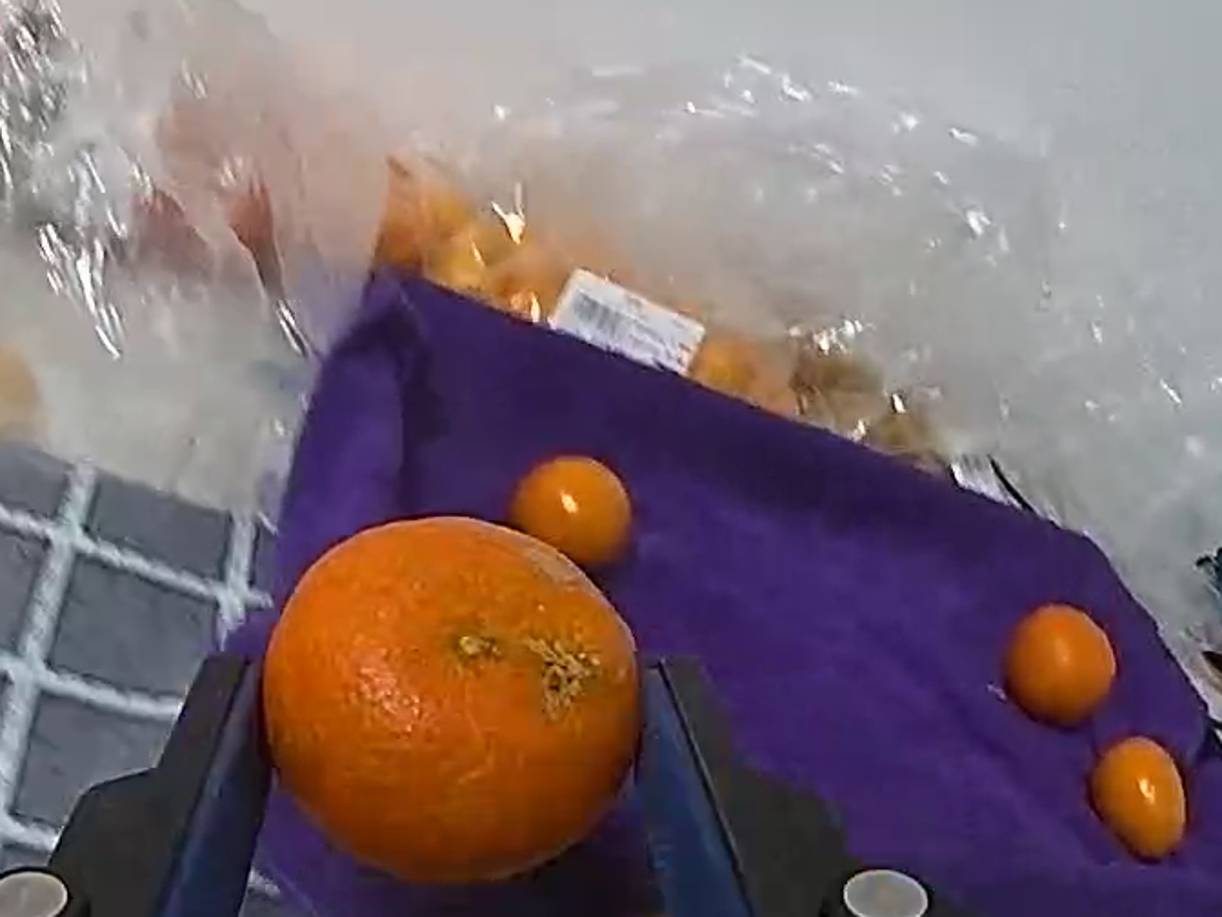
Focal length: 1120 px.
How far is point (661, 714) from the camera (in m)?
0.104
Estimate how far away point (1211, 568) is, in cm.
59.0
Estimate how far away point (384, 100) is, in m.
0.504
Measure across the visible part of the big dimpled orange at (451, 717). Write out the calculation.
Real size ≈ 3.9 cm
Edges: (451, 517), (451, 885)
Size in pixels = 885 − 517 = 368 px
